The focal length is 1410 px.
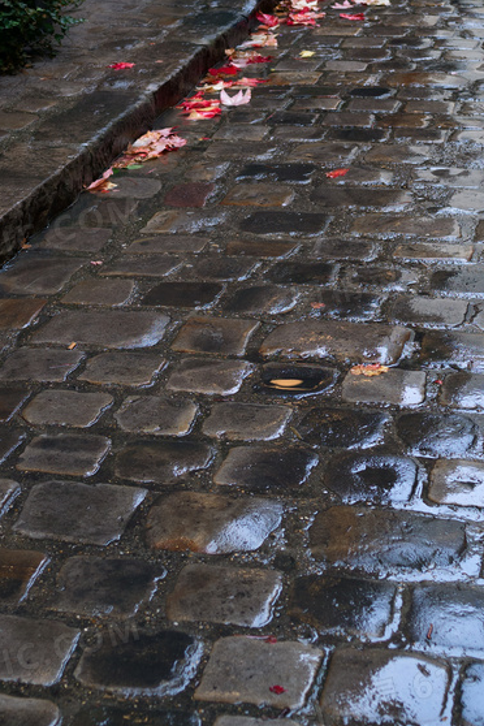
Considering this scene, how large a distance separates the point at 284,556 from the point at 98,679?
61cm

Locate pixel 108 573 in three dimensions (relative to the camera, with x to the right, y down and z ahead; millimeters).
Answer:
(-305, 481, 3201)

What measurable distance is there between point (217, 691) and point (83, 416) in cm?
133

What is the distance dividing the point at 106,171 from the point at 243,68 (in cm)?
199

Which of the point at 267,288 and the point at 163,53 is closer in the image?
the point at 267,288

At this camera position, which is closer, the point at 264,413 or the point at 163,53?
the point at 264,413

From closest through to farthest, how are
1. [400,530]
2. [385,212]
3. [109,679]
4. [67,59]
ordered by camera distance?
[109,679], [400,530], [385,212], [67,59]

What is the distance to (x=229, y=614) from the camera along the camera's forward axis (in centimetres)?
304

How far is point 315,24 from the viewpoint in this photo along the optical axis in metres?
8.86

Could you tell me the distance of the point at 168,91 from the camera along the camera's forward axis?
684cm

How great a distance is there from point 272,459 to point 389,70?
4.48 m

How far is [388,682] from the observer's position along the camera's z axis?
2810 millimetres

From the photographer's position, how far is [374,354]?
431cm

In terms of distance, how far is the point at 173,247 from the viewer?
17.1ft

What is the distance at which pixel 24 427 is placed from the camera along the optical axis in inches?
153

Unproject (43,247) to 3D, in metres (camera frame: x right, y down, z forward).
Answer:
(-0.74, -0.43, 5.23)

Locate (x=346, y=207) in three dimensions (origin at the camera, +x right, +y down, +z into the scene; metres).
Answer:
(0.42, -0.62, 5.60)

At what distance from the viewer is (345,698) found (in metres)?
2.76

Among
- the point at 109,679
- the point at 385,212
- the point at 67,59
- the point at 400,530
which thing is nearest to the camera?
the point at 109,679

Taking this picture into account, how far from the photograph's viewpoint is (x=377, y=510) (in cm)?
344

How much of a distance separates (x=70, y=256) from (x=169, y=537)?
2.03m

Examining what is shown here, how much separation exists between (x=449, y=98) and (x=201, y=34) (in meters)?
1.46

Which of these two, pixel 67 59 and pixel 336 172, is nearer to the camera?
pixel 336 172
